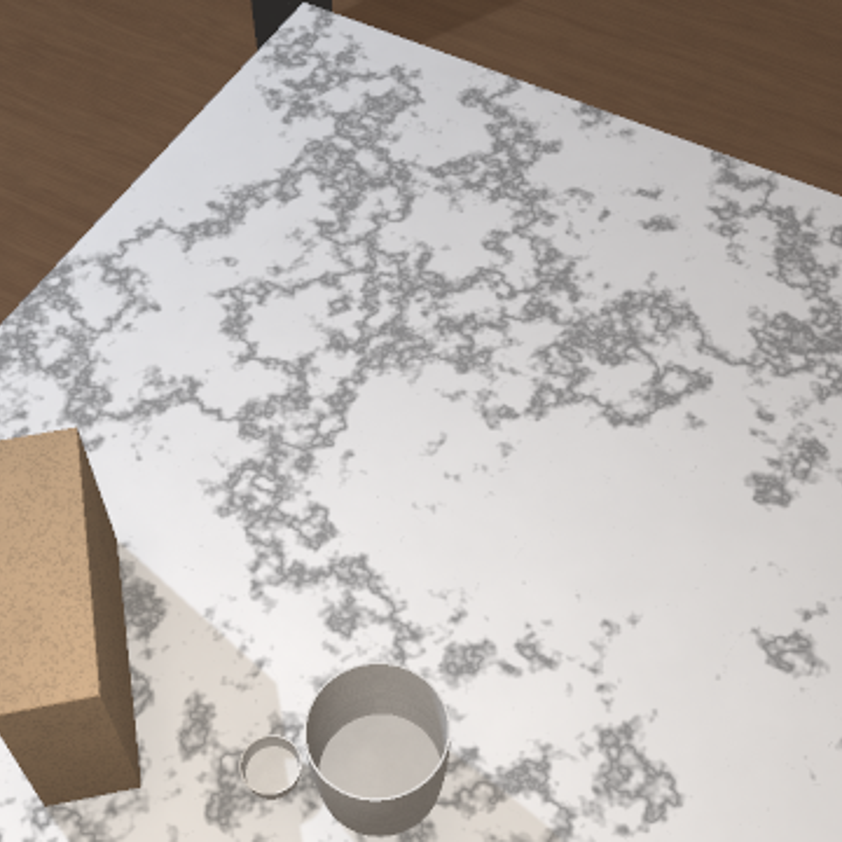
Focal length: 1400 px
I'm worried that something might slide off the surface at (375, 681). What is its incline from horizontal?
about 88°
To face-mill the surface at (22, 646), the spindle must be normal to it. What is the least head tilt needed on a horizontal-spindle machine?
about 90°
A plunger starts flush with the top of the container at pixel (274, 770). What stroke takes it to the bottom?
about 1.4 centimetres
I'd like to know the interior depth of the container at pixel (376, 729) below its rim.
about 8.1 centimetres
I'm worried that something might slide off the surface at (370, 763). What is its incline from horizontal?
about 0°
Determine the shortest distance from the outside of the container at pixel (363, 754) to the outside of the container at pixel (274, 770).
about 1.0 centimetres
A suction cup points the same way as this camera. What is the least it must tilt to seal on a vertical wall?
about 55°
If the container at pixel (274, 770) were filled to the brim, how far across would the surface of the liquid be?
about 4.5 centimetres
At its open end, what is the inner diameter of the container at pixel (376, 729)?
about 10.2 centimetres
